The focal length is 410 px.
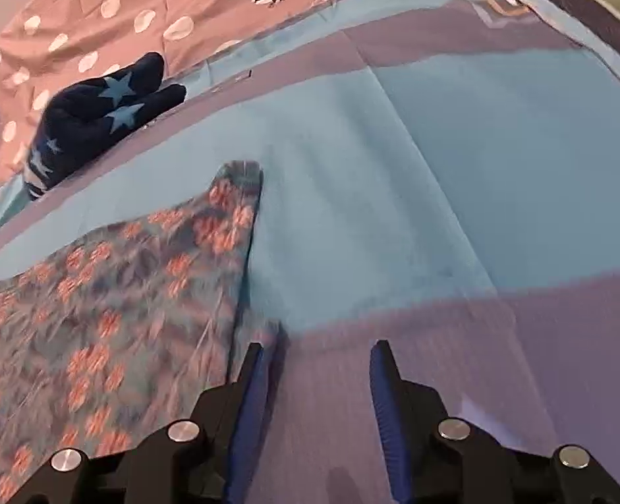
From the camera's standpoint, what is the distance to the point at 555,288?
0.562ft

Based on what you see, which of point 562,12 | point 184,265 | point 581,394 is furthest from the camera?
point 562,12

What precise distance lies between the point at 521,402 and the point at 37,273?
390mm

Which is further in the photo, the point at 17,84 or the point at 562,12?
the point at 17,84

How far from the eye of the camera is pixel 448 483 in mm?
64

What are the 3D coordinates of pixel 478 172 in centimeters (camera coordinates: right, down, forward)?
(10.3, -4.9, 23.1)

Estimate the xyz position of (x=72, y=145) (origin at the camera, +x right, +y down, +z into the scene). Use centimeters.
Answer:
(-29.7, -13.2, 43.1)

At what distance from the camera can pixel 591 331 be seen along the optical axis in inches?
6.05

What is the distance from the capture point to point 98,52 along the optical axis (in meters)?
0.89

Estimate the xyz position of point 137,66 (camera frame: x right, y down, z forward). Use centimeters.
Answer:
(-24.2, -25.7, 48.7)

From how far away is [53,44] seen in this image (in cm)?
91.5

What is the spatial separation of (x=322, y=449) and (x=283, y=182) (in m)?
0.17

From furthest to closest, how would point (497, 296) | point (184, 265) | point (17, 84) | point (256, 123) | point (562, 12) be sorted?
1. point (17, 84)
2. point (562, 12)
3. point (256, 123)
4. point (184, 265)
5. point (497, 296)

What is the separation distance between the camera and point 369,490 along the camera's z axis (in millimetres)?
130

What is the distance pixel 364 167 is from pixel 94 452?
0.23 metres

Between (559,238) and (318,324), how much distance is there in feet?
0.45

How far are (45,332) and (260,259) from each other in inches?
7.24

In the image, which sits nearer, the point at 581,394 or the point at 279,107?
the point at 581,394

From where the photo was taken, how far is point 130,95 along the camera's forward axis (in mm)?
489

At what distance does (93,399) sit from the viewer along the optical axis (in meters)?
0.19

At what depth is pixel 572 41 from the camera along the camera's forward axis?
0.33 metres

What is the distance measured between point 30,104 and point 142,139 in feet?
2.98

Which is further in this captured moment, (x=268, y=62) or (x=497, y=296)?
(x=268, y=62)
